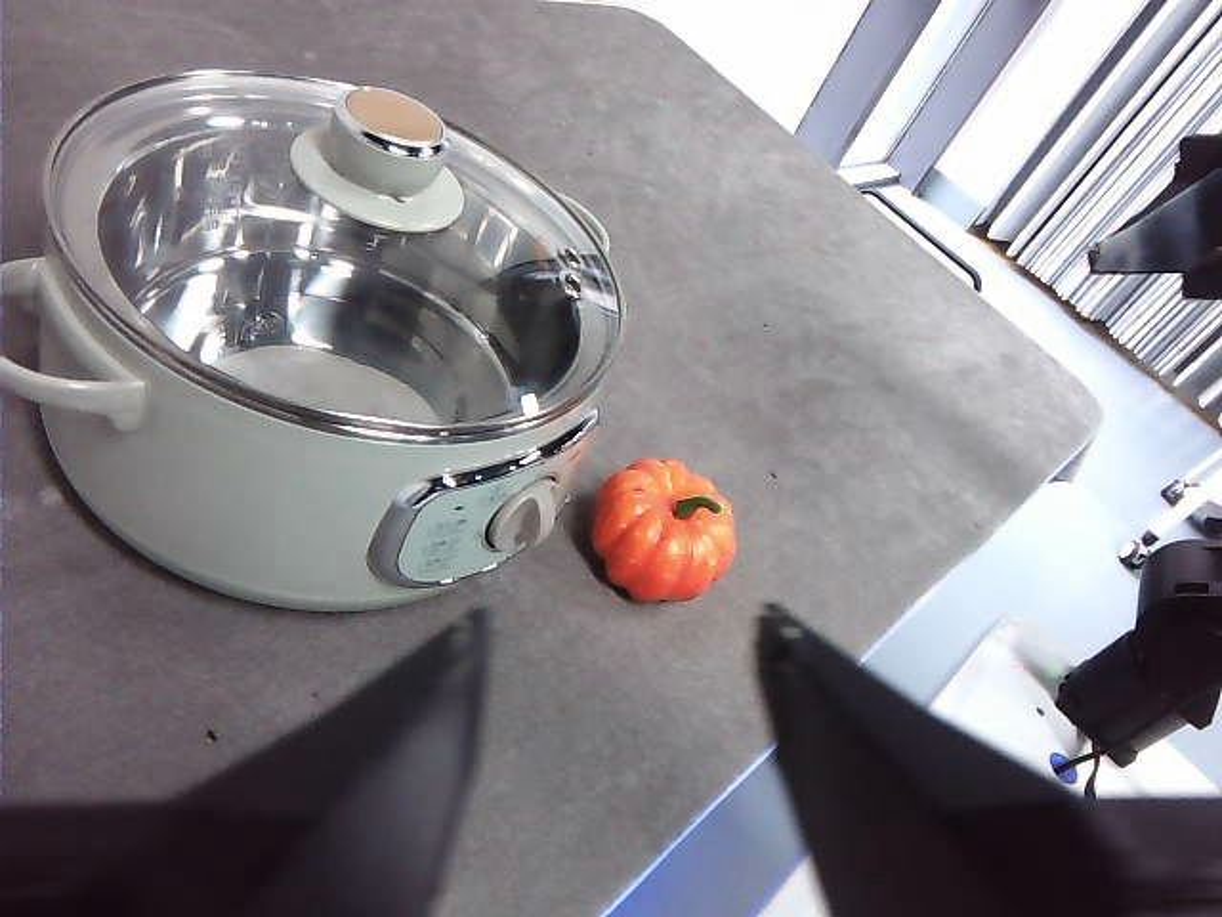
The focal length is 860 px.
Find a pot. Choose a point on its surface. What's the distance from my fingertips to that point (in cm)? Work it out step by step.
Where the fingertips would meet: at (624, 634), depth ≈ 13.3 cm
Pot: at (287, 461), depth ≈ 31.4 cm
Ahead = object depth − fingertip depth = 31.4 − 13.3 = 18.1 cm
Right of the fingertips ≈ -12.2 cm
Down from the fingertips ≈ -2.6 cm
Straight-line distance = √(ahead² + right² + down²) = √(18.1² + (-12.2)² + (-2.6)²) = 22.0 cm
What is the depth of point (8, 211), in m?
0.499
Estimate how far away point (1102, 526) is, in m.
2.089
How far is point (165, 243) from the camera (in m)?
0.400
